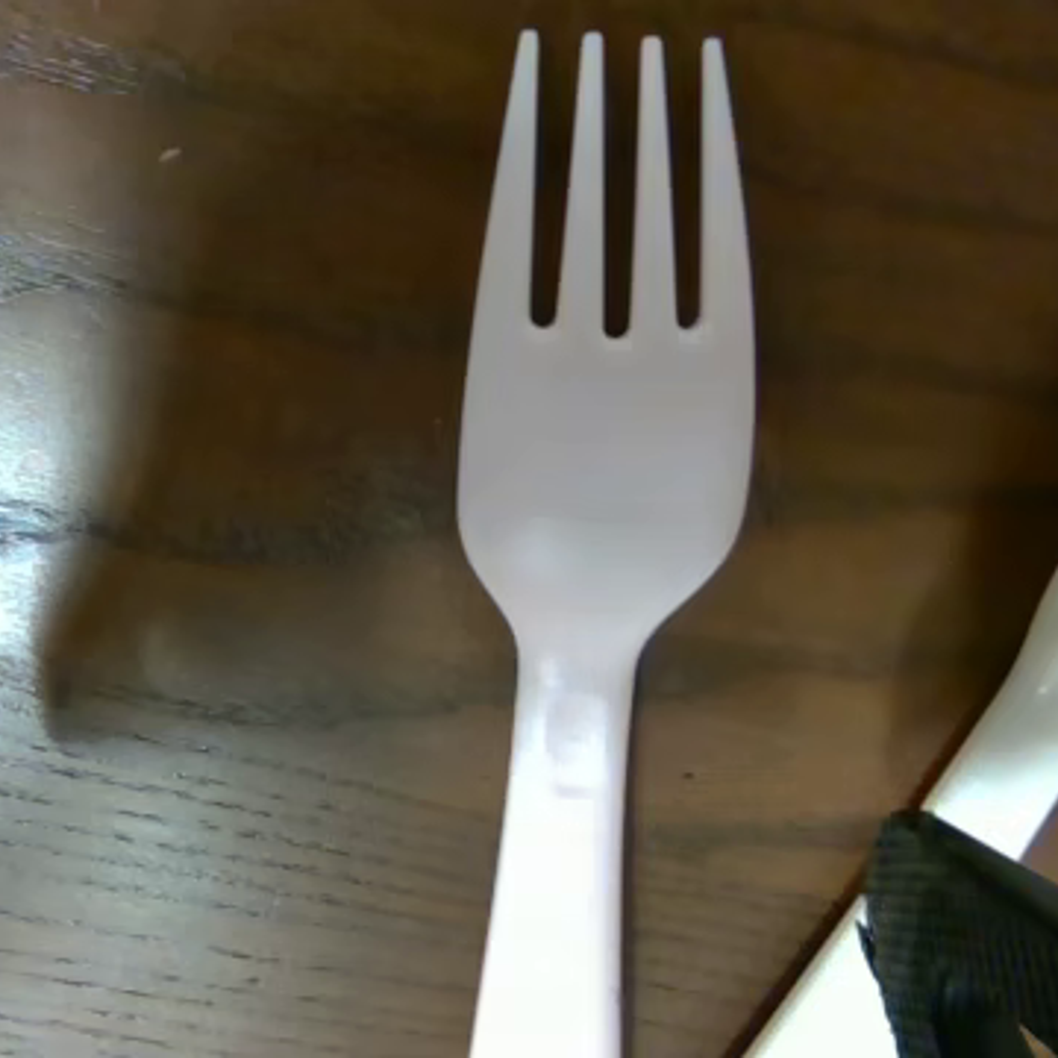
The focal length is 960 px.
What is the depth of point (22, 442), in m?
0.10
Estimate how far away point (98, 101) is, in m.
0.08
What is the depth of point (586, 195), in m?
0.08
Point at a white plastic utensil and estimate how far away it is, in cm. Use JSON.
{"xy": [606, 430], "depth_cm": 8.5}
